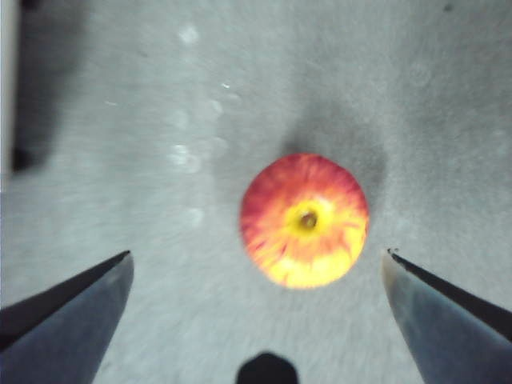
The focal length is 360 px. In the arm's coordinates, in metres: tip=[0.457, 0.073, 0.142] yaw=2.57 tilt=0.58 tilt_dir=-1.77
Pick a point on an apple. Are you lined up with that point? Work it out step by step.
Apple: at (305, 220)
Spot straight below the gripper: (284, 257)
Error right in the picture ≈ 0.011 m
Error up in the picture ≈ 0.019 m
Picture right, in the arm's axes = (cos(yaw), sin(yaw)) = (cos(2.57), sin(2.57)) = (-0.841, 0.541)
Picture up, in the arm's axes = (-sin(yaw), cos(yaw)) = (-0.541, -0.841)
Move = error right × picture right + error up × picture up = 0.011 × (-0.841, 0.541) + 0.019 × (-0.541, -0.841) = (-0.020, -0.010) m
Target = tip + move = (0.457, 0.073) + (-0.020, -0.010) = (0.437, 0.063) m
Length of the move = √((-0.020)² + (-0.010)²) = 0.022 m
Lined up (within 0.02 m)? 0.022 ≥ 0.02, so no
